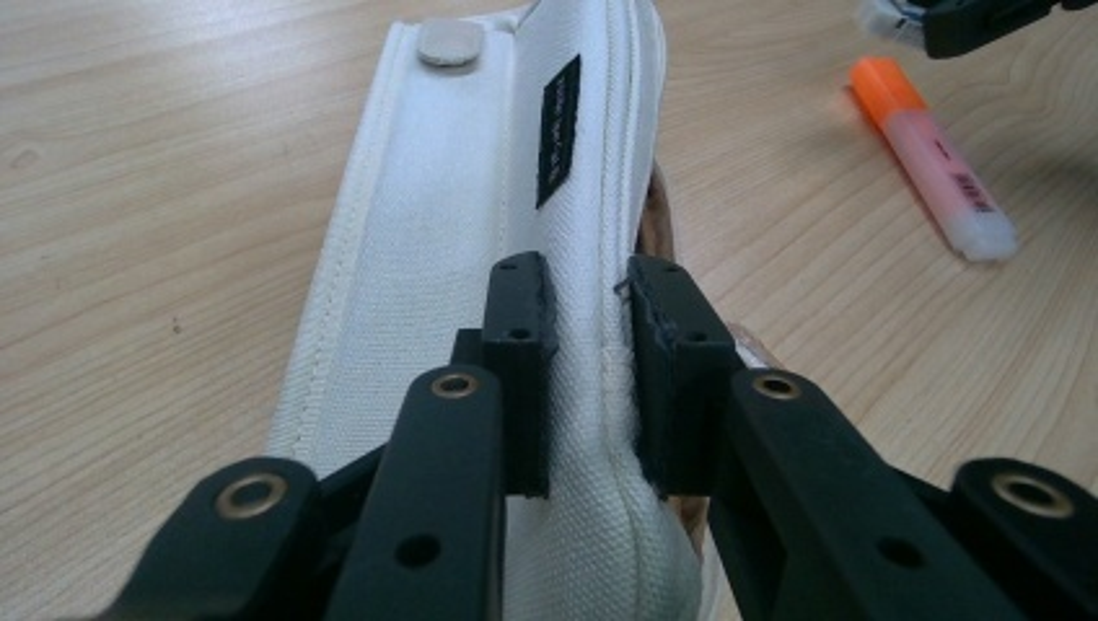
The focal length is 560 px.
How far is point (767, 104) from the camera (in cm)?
27.9
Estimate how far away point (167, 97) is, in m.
0.217
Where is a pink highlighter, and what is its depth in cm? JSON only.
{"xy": [974, 223], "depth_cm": 23.7}
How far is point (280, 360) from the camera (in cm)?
17.0
